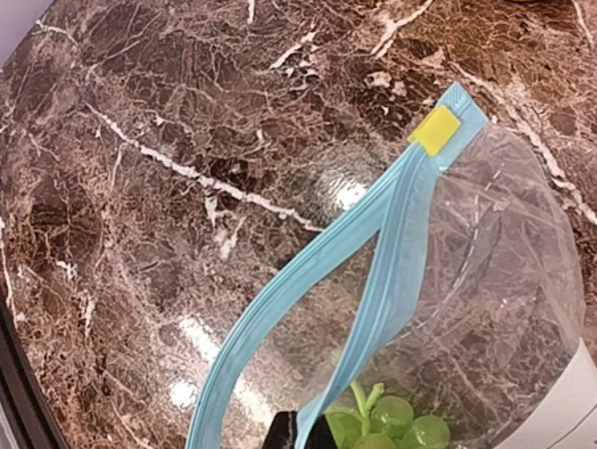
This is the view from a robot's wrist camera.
If you measured straight from the spot at pixel (66, 169) to the spot at pixel (275, 332) with a ruler, what would you get? That's roughly 24.8 cm.
Let me check the distance from the spot at pixel (389, 421) to the spot at pixel (507, 315). Straight line: 7.3 cm.
Report the point-to-point distance between the spot at pixel (135, 429) and the spot at pixel (307, 85). The distance is about 24.6 cm.
Tell me the distance from the viewpoint to the spot at pixel (389, 421). Close to 18.5 cm.
How far into the scene is the spot at pixel (135, 429), counting from the camera? It's roughly 25.8 cm from the lens.
